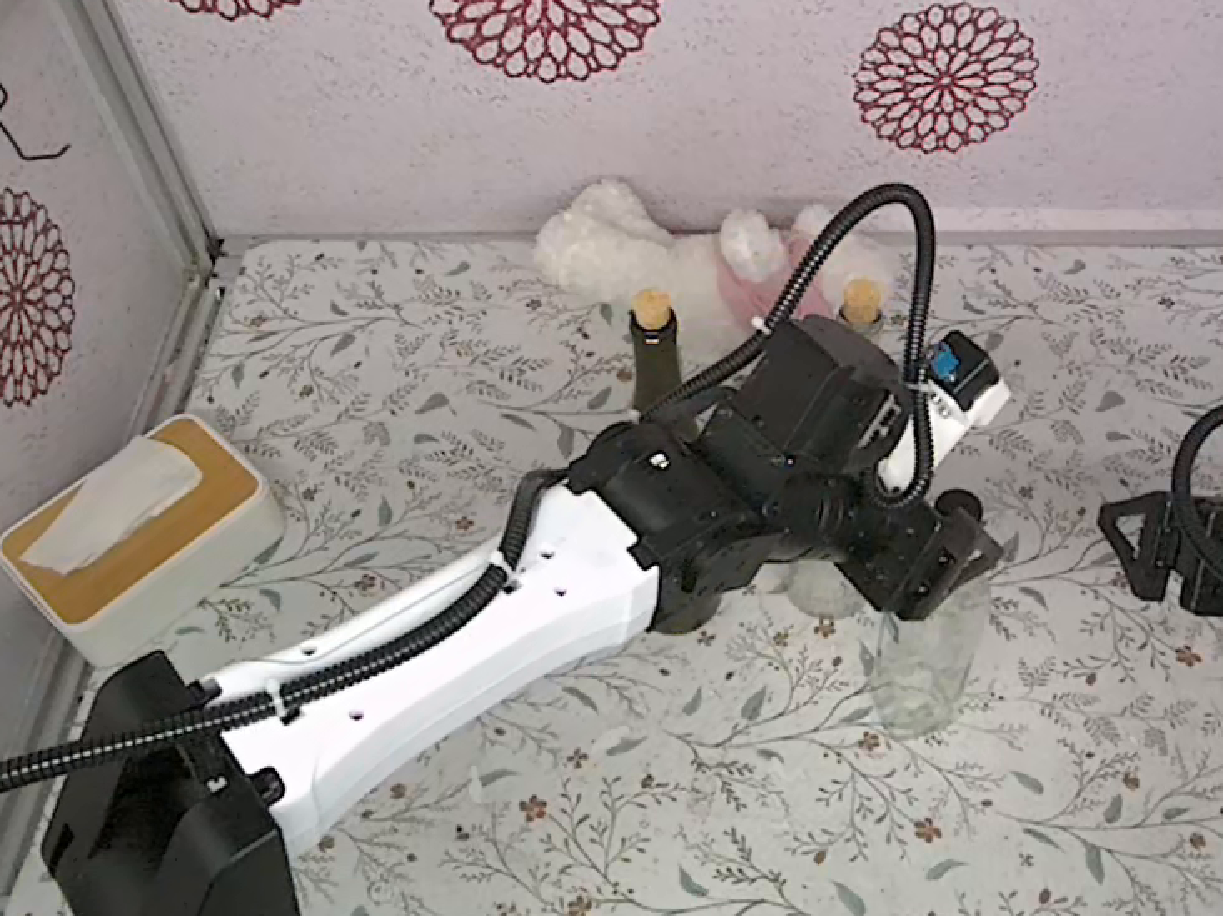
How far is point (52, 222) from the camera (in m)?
1.026
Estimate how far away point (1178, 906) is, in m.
0.839
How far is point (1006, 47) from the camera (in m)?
1.126
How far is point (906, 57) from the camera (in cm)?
112.9
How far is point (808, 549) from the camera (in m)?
0.644
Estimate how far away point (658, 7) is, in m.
1.086
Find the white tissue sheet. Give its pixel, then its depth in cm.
(130, 484), 98.9 cm
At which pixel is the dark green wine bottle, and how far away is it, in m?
(656, 347), 0.744 m
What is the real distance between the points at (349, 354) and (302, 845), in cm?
74.7
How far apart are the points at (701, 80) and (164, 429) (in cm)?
55.3
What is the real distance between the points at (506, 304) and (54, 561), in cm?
44.0
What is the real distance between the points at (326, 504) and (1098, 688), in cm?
64.1
